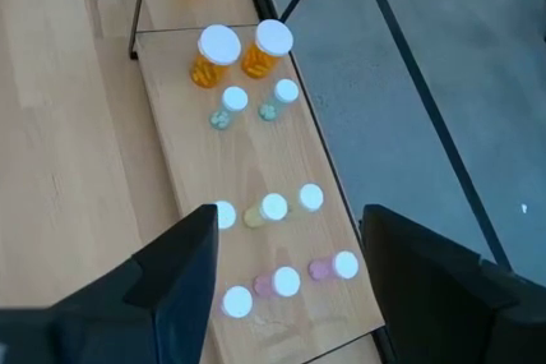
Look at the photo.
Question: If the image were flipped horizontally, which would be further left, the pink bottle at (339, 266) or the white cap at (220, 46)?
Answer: the pink bottle

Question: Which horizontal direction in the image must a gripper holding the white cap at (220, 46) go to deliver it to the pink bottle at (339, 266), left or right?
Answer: right

